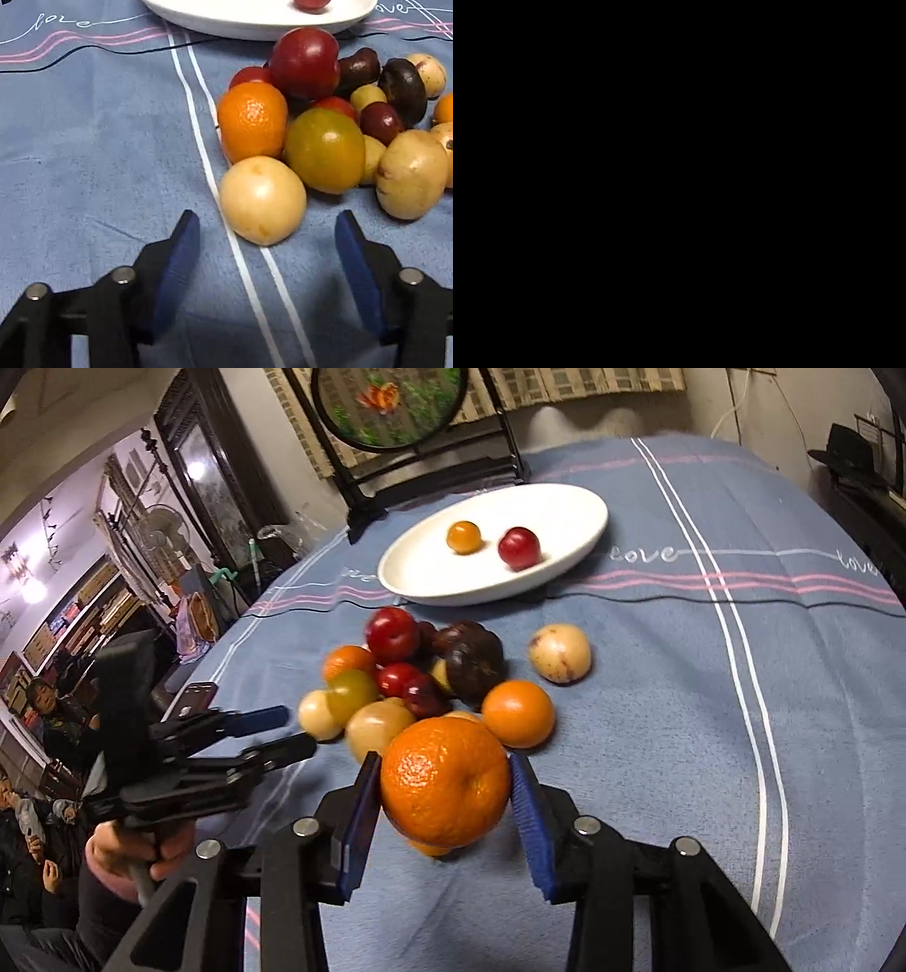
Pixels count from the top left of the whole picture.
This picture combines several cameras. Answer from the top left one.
**Question:** Which one is closer up, point (116, 13) or point (210, 275)?
**Answer:** point (210, 275)

**Question:** Who's closer to the camera, the pale yellow fruit at (263, 199) or point (426, 313)?
**Answer:** point (426, 313)

**Question:** Nearer to camera: point (71, 129), or point (447, 4)?
**Answer:** point (71, 129)

